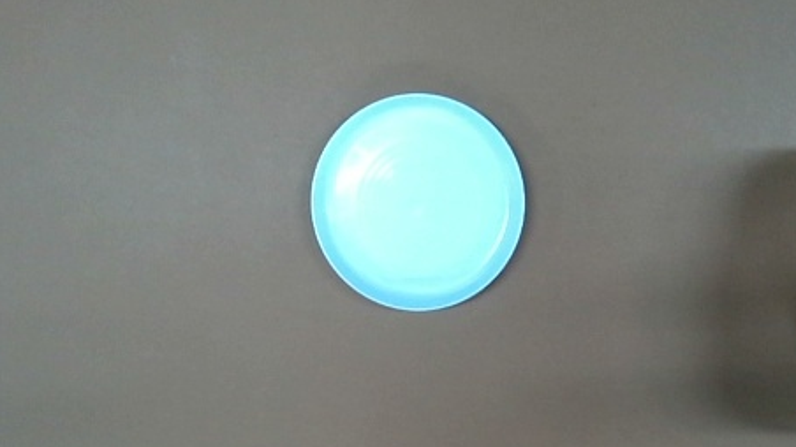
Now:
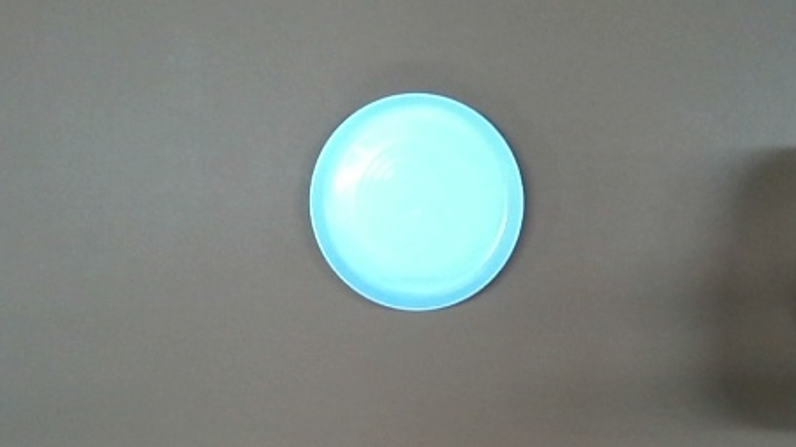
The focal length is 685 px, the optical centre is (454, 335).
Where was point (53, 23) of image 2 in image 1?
[55, 22]
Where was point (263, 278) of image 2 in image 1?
[264, 278]
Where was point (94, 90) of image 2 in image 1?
[95, 89]
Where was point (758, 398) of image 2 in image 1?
[758, 399]
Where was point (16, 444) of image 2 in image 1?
[16, 443]
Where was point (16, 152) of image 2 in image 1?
[17, 151]
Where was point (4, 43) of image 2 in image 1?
[5, 41]
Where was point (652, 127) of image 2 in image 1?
[653, 128]
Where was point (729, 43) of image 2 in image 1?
[731, 44]
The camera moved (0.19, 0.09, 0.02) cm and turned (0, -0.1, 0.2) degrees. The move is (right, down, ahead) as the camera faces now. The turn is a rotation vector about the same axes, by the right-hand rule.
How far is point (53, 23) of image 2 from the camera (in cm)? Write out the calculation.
Match in image 1: (55, 22)
Lens distortion: small
With the camera's turn undone = (55, 22) rotated by (0, 0.1, -0.2) degrees = (56, 24)
Parallax in x = 56 - 53 = 3 px, too small to triangulate
Depth by eye ≈ 59.1 cm
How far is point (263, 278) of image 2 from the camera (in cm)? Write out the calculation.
Match in image 1: (264, 278)
Lens distortion: small
With the camera's turn undone = (264, 278) rotated by (0, 0.1, -0.2) degrees = (265, 279)
Parallax in x = 265 - 263 = 2 px, too small to triangulate
Depth by eye ≈ 62.7 cm
